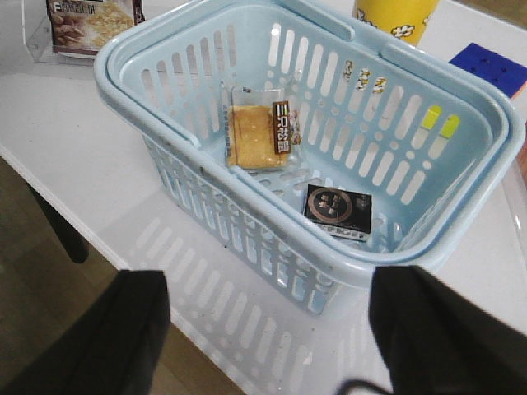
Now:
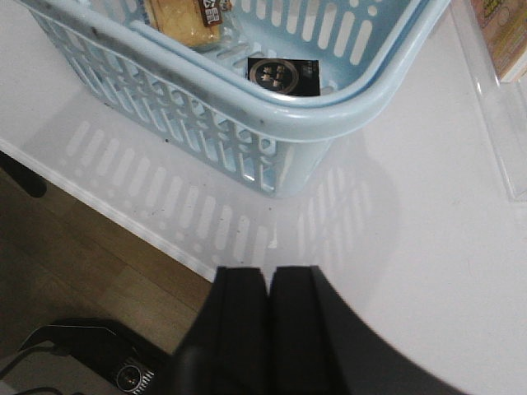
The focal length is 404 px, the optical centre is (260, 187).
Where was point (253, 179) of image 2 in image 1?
[301, 299]
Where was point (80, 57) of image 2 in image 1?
[171, 170]
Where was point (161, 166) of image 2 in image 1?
[217, 270]
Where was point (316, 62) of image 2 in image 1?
[369, 196]
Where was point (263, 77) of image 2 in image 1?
[321, 204]
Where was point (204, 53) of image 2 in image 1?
[270, 174]
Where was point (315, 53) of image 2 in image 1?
[369, 188]
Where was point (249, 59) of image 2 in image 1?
[310, 186]
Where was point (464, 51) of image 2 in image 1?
[509, 204]
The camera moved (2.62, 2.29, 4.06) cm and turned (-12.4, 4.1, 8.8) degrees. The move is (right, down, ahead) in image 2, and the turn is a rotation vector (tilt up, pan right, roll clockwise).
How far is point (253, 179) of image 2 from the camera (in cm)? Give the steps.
In image 1: (301, 299)
Lens distortion: small
Corrected for the turn = (301, 299) rotated by (12.4, -4.1, -8.8) degrees = (280, 204)
Disparity in x = 280 - 253 = 27 px
Pixels from centre = 280 - 260 = 20 px
Depth = (focal length × move right - pixels from centre × move ahead) / disparity = (404 × 2.62 - 20 × 4.06) / 27 = (1058.48 - 81.2) / 27 = 977.28 / 27 = 36.2 cm
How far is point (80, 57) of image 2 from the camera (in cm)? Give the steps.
In image 1: (171, 170)
Lens distortion: small
Corrected for the turn = (171, 170) rotated by (12.4, -4.1, -8.8) degrees = (128, 96)
Disparity in x = 128 - 80 = 48 px
Pixels from centre = 128 - 260 = -132 px
Depth = (focal length × move right - pixels from centre × move ahead) / disparity = (404 × 2.62 - (-132) × 4.06) / 48 = (1058.48 - (-535.92)) / 48 = 1594.4 / 48 = 33.2 cm
